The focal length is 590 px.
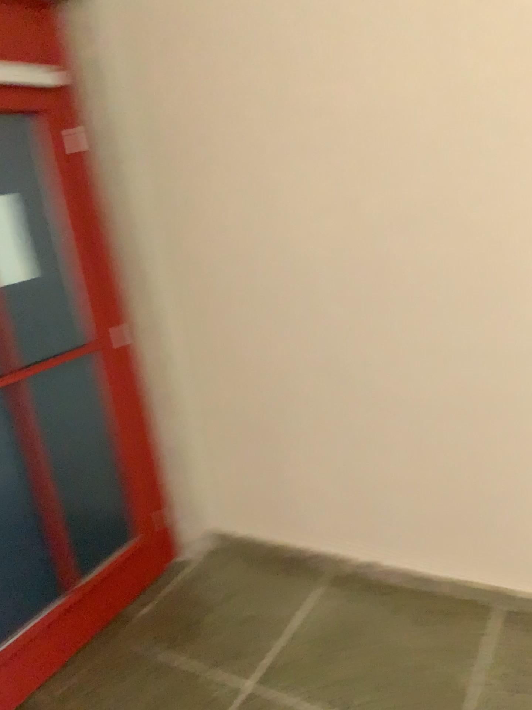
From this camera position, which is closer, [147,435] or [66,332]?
[66,332]

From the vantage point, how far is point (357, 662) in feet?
6.61

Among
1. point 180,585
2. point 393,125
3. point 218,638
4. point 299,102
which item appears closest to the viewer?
point 393,125

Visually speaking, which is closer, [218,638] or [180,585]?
[218,638]

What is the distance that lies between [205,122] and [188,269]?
0.59m

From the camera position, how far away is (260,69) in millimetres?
2059

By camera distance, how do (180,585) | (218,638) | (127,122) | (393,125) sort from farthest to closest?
(180,585) > (127,122) > (218,638) > (393,125)

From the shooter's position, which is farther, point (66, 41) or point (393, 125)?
point (66, 41)

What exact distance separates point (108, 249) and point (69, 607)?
1.41 meters

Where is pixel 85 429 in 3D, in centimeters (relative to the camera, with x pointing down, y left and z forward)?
(33, 72, 239)

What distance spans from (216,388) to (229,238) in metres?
0.67

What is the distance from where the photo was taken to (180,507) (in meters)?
2.81

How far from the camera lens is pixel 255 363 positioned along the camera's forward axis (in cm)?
245

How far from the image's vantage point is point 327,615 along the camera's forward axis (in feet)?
7.41

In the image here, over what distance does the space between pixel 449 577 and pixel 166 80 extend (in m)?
2.19

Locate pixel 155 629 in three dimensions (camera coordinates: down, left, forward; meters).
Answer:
(1.11, 0.43, 2.33)

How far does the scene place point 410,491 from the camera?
2254 millimetres

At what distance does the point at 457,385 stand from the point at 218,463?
1179mm

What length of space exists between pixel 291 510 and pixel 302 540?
5.7 inches

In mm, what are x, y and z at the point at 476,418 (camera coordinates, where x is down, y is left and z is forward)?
(246, -729, 2037)

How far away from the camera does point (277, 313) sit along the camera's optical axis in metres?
2.32

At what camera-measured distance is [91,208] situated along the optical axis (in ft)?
7.80

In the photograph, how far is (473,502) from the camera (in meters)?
2.13
